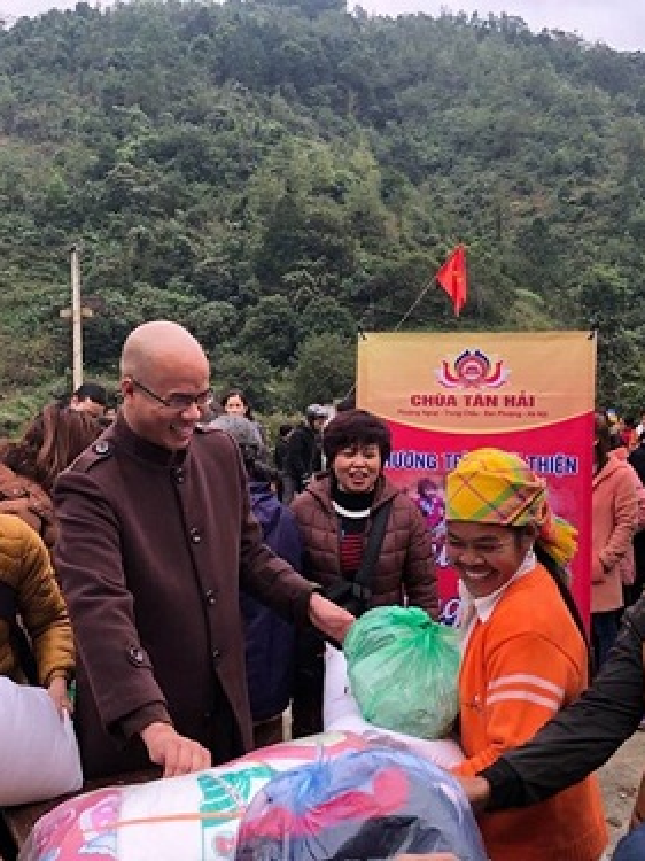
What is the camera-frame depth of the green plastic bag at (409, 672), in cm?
176.3
